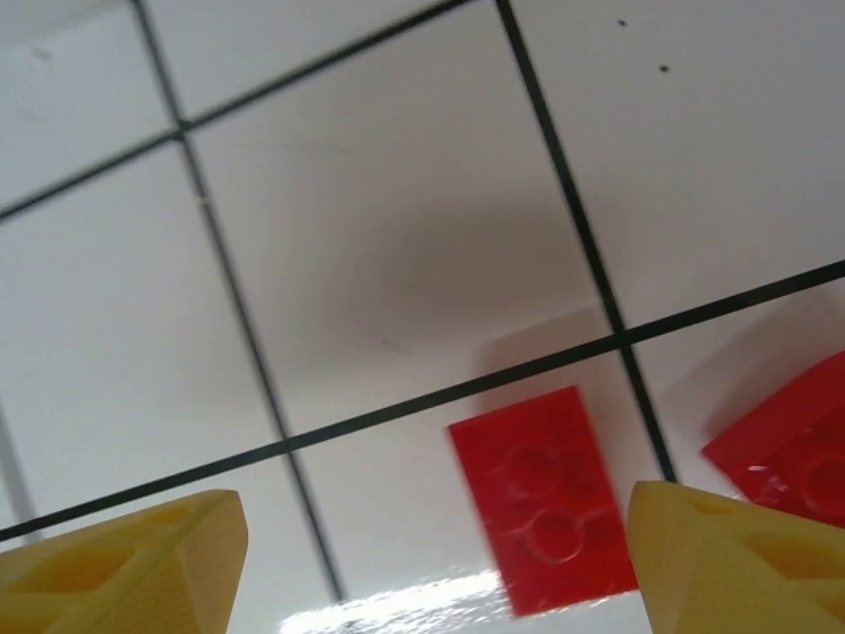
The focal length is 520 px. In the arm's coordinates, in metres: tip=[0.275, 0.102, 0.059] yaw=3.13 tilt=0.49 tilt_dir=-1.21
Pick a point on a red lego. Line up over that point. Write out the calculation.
Red lego: pixel (541, 498)
Spot straight below the gripper: (458, 464)
Offset right in the image ≈ 0.019 m
Offset up in the image ≈ -0.007 m
Image right, in the arm's axes = (cos(yaw), sin(yaw)) = (cos(3.13), sin(3.13)) = (-1.000, 0.012)
Image up, in the arm's axes = (-sin(yaw), cos(yaw)) = (-0.012, -1.000)
Move = offset right · image right + offset up · image up = 0.019 · (-1.000, 0.012) + (-0.007) · (-0.012, -1.000) = (-0.019, 0.007) m
Goal = tip + move = (0.275, 0.102) + (-0.019, 0.007) = (0.256, 0.109) m
Length of the move = √((-0.019)² + 0.007²) = 0.02025 m
Lined up before the move (within 0.02 m)? 0.02025 ≥ 0.02, so no
